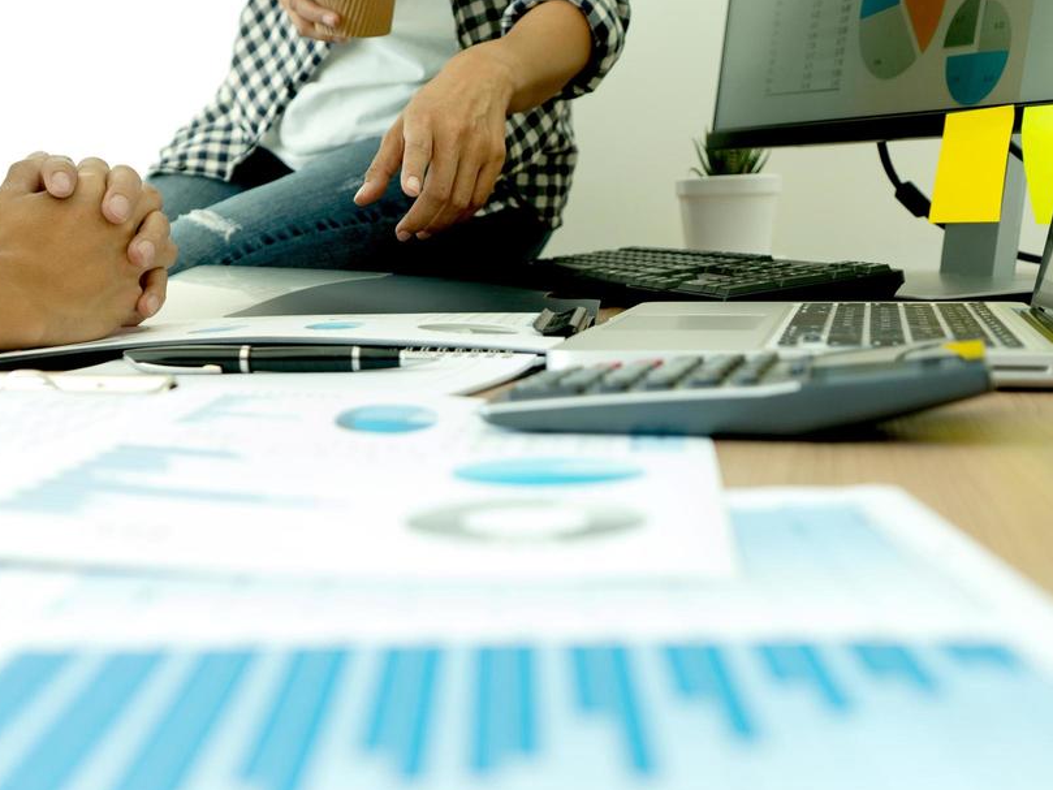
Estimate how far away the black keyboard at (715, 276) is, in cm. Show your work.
Opposite edges: (532, 279), (899, 270)
Actual span parallel to the image plane ≈ 25.8 cm
Span in the image = sqrt((899 - 532)^2 + (279 - 270)^2) = 367 px
Focal length ≈ 1260 px
Distance from the camera = focal length * actual span / span in the image = 1260 * 25.8 / 367 = 88.6 cm
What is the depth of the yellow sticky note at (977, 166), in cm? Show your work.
Opposite edges: (979, 109), (963, 224)
Actual span parallel to the image plane ≈ 8.9 cm
Span in the image = sqrt((979 - 963)^2 + (224 - 109)^2) = 116 px
Distance from the camera = focal length * actual span / span in the image = 1260 * 8.9 / 116 = 96.7 cm
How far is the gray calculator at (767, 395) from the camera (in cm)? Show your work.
Opposite edges: (484, 408), (992, 383)
Actual span parallel to the image plane ≈ 16.9 cm
Span in the image = sqrt((992 - 484)^2 + (408 - 383)^2) = 509 px
Distance from the camera = focal length * actual span / span in the image = 1260 * 16.9 / 509 = 41.8 cm
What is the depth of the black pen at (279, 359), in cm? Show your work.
Opposite edges: (128, 359), (400, 359)
Actual span parallel to the image plane ≈ 12.7 cm
Span in the image = 400 - 128 = 272 px
Distance from the camera = focal length * actual span / span in the image = 1260 * 12.7 / 272 = 58.8 cm
